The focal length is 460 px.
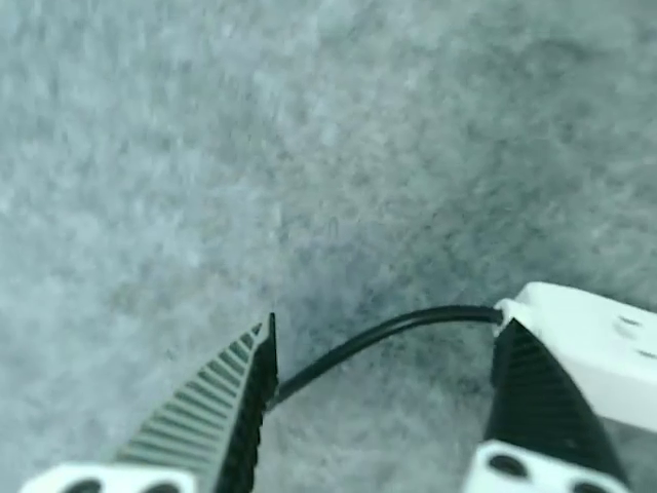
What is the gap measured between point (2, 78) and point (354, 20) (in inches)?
3.83

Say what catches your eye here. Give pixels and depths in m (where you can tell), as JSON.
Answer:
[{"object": "black cord", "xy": [349, 350]}, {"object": "white block", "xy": [595, 344], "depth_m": 0.112}]

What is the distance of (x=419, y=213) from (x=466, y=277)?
25 millimetres

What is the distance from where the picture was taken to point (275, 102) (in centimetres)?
13.0

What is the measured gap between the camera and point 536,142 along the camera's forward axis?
13.6cm

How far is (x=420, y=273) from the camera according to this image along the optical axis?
0.139 meters

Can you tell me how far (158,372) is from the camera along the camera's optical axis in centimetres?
13.8

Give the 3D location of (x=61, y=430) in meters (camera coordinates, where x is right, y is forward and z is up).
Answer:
(-0.079, 0.138, -0.055)

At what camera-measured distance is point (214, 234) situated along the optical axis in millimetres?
134

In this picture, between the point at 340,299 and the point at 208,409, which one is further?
the point at 340,299

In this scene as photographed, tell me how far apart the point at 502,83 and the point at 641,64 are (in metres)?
0.043

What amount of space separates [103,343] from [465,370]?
0.109 m

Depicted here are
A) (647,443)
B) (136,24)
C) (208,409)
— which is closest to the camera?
(208,409)

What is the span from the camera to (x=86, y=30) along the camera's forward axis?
0.411ft

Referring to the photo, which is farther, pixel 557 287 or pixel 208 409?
pixel 557 287

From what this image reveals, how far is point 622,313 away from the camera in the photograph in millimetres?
127

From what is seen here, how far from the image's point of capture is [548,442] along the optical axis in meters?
0.080

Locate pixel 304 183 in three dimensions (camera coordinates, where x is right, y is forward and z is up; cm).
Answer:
(-0.7, 13.4, 1.8)
